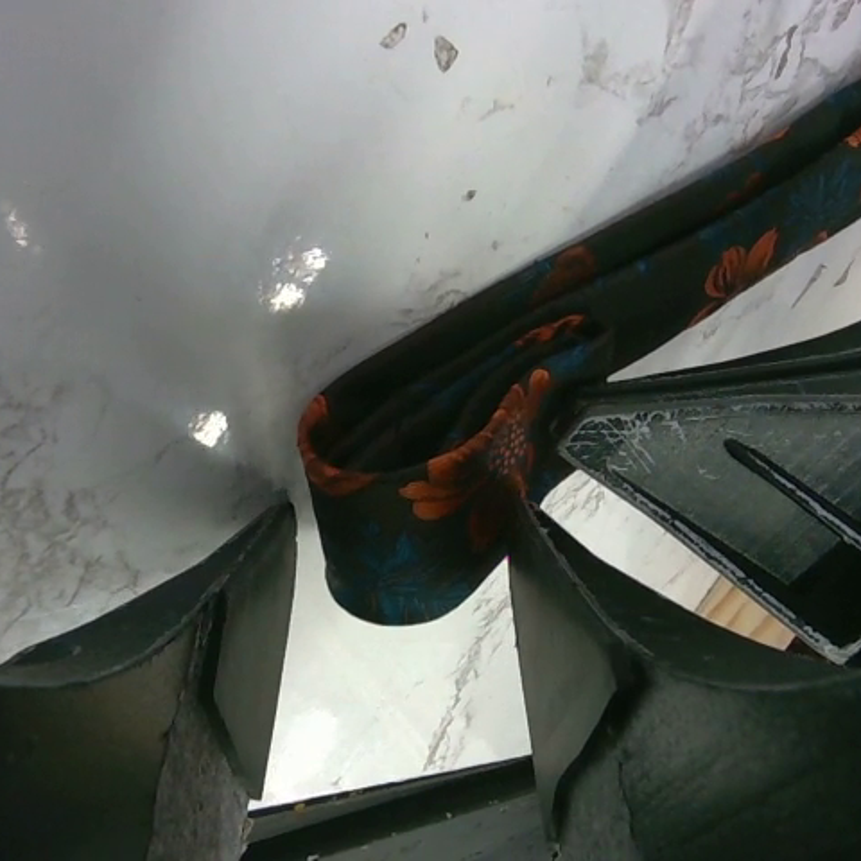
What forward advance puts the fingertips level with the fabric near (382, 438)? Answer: Approx. 0.9cm
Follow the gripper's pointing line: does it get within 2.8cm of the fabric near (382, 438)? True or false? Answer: True
